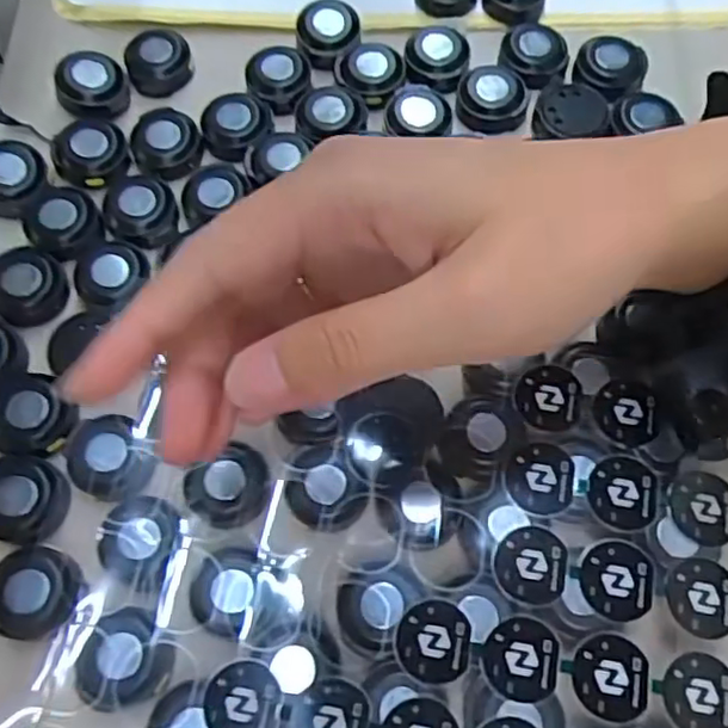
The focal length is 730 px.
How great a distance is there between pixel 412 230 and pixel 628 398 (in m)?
0.128

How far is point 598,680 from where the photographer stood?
224mm

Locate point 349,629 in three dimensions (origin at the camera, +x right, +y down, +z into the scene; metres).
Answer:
(-0.005, 0.084, 0.232)

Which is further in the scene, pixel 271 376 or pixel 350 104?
pixel 350 104

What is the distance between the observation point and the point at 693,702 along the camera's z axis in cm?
22.1

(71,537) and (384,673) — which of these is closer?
(384,673)

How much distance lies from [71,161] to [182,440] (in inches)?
6.61

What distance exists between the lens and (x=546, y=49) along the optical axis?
0.318 m

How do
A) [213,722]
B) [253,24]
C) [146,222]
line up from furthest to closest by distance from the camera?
[253,24] → [146,222] → [213,722]

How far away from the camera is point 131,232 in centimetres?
29.1

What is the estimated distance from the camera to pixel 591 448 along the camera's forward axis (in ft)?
0.827

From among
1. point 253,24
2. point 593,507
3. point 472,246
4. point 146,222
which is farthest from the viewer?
point 253,24

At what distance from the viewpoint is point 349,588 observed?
0.237 meters

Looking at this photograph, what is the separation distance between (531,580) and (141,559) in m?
0.127

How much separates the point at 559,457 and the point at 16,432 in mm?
189

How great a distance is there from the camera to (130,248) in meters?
0.287

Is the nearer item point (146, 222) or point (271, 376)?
point (271, 376)

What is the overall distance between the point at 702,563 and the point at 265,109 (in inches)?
9.66

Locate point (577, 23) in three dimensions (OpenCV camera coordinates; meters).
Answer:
(0.098, -0.156, 0.335)

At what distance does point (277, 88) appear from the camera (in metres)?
0.317

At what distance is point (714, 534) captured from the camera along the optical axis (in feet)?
0.787

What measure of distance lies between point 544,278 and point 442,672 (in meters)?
0.133

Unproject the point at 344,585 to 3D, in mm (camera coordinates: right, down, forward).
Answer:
(-6, 72, 237)
